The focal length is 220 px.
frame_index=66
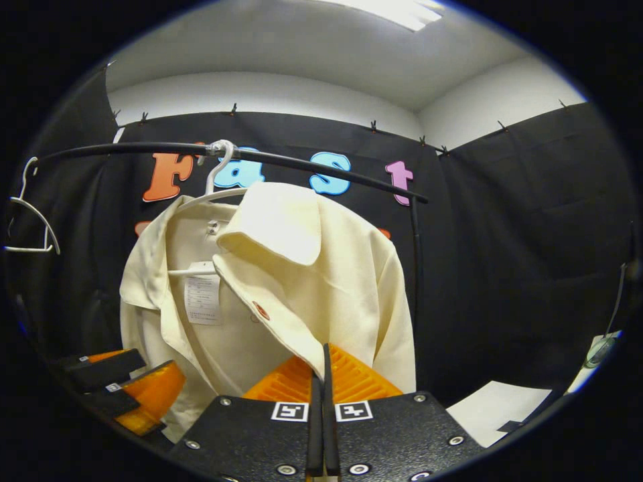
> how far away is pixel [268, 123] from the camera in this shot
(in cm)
Somewhere near 93.5cm.
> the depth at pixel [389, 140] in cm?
Depth: 112.2cm.
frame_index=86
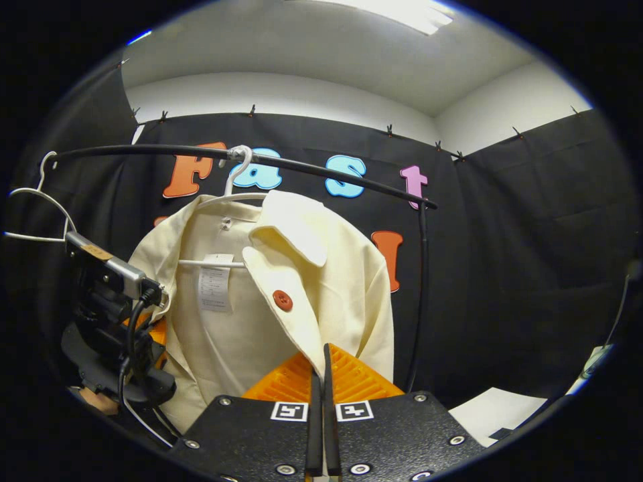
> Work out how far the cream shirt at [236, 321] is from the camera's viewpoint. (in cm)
Roughly 23.6cm.
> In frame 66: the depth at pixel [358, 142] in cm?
Depth: 105.3cm.
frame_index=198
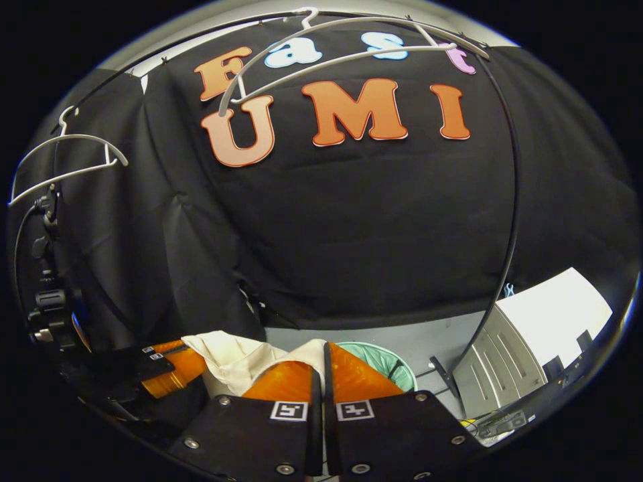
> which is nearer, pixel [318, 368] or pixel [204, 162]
Looks like pixel [318, 368].
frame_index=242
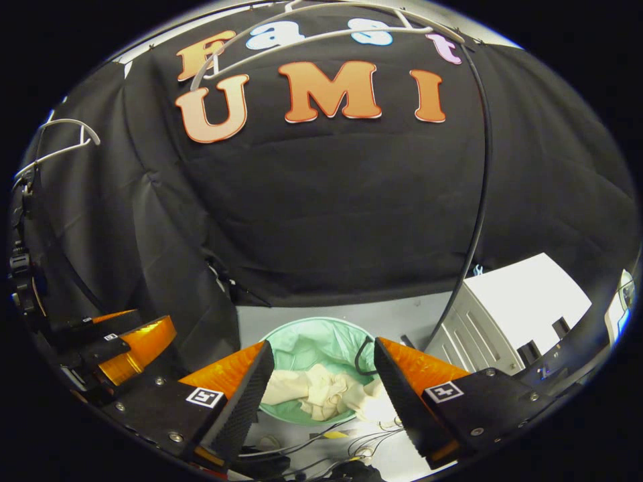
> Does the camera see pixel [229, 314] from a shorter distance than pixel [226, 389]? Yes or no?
No.
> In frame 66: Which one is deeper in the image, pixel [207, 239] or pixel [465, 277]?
The more distant is pixel [465, 277].
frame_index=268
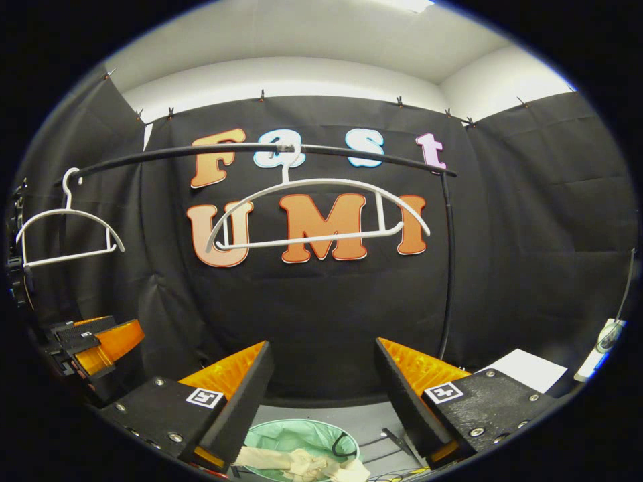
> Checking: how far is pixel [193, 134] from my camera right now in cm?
That's 86.7cm.
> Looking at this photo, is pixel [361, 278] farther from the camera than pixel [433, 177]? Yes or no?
No.
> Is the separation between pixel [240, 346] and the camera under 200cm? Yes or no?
Yes.
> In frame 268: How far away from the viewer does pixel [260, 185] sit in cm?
It's roughly 90.6cm from the lens.
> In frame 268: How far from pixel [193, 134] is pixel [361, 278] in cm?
approx 119.5cm
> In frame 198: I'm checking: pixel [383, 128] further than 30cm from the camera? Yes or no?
Yes.
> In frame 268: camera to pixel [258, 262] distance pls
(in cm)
Estimated at 83.8cm.
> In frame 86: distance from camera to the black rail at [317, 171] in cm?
Depth: 35.1cm.
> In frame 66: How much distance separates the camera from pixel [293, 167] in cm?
It's about 31.7cm away.
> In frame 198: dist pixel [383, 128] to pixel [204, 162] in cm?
I get 71.7cm.
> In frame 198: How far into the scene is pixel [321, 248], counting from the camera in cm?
About 86.5cm.
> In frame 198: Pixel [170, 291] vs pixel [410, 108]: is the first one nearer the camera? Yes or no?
No.
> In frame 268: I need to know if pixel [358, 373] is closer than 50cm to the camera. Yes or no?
No.
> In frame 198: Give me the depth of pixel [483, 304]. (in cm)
90.7cm from the camera.
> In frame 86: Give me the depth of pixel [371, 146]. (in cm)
Somewhere near 106.1cm.
